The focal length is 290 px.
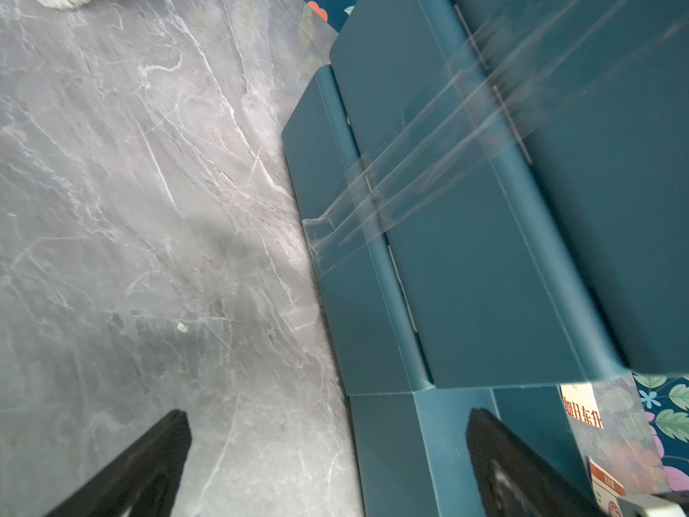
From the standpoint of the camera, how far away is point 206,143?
0.21m

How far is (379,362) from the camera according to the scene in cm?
16.8

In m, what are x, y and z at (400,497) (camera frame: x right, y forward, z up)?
(0.031, 0.159, -0.124)

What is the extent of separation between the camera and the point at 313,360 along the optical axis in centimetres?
19.9

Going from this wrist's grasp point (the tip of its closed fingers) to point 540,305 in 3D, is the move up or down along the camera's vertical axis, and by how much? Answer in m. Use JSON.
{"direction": "up", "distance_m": 0.036}

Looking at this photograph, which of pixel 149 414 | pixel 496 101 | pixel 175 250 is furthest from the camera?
pixel 175 250

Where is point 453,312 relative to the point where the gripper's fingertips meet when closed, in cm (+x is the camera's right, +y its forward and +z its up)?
(5.3, 3.7, 2.8)

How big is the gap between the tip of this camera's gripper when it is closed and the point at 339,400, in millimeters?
113

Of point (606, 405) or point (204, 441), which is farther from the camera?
point (606, 405)

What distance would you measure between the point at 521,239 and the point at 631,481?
22.55 inches

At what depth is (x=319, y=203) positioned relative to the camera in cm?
20.7

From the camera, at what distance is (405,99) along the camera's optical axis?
0.15 m

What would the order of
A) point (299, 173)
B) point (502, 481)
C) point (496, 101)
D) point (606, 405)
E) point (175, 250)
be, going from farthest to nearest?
1. point (606, 405)
2. point (299, 173)
3. point (175, 250)
4. point (496, 101)
5. point (502, 481)

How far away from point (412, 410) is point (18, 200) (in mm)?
224

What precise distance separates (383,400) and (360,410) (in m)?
0.02

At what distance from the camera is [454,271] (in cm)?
13.1

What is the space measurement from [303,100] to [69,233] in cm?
16.4

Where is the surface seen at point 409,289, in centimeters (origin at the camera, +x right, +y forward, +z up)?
(3.3, 15.1, -1.5)

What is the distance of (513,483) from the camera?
74 mm

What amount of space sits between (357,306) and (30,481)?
0.527 feet

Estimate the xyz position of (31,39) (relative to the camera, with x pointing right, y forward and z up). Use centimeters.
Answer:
(-18.6, 16.4, 12.3)

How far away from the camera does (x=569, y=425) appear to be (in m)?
0.25

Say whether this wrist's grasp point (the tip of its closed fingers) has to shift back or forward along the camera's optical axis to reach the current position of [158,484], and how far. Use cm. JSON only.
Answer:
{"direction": "back", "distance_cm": 1.9}

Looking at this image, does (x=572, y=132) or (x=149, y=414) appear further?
(x=149, y=414)

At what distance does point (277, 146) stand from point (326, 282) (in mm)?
126

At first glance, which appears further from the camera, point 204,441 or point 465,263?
point 204,441

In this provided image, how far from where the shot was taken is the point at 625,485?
41.2cm
